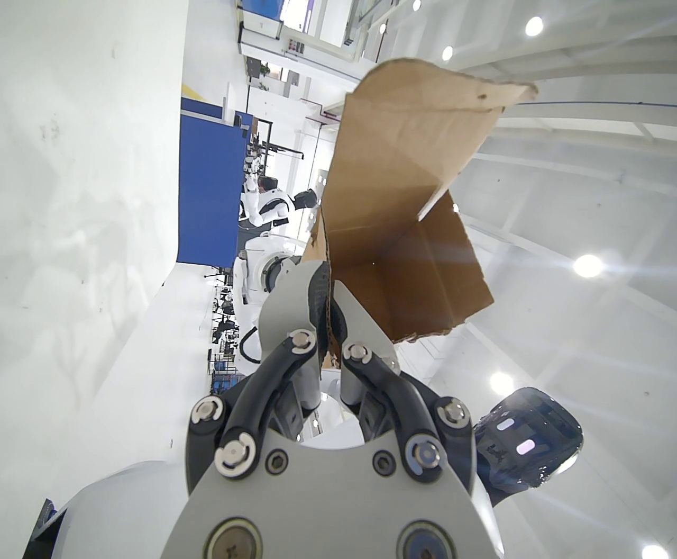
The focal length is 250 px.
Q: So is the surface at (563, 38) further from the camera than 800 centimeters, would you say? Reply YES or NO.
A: NO
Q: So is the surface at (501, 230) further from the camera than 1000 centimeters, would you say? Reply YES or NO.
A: NO
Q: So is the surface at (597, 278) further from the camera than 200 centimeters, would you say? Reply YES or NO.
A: YES
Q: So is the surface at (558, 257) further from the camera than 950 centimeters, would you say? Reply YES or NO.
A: NO
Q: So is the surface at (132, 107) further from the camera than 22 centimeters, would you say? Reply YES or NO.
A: YES
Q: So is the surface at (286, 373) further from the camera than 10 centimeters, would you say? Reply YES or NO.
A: NO
